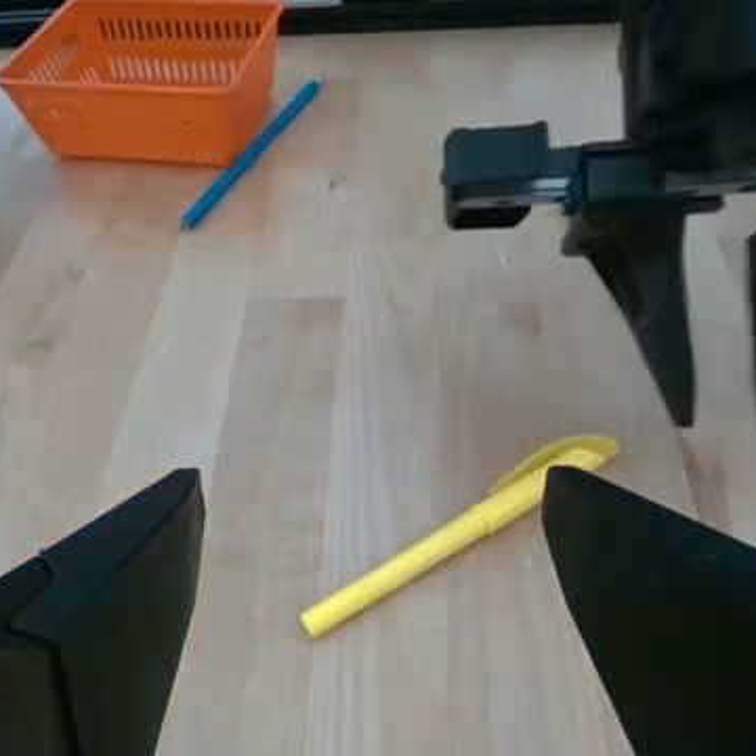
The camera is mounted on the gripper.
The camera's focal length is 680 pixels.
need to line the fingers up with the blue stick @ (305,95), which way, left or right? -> Left.
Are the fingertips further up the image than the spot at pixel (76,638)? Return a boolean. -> True.
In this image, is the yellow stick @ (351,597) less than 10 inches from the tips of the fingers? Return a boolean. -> True
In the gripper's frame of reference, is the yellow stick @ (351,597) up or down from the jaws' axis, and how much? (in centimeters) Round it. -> 10 centimeters down.
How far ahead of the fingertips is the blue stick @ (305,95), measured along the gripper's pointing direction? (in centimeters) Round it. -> ~40 centimeters.
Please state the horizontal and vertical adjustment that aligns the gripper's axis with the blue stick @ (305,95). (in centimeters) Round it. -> 2 centimeters left, 8 centimeters up.
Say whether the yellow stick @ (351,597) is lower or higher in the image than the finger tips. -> Lower.
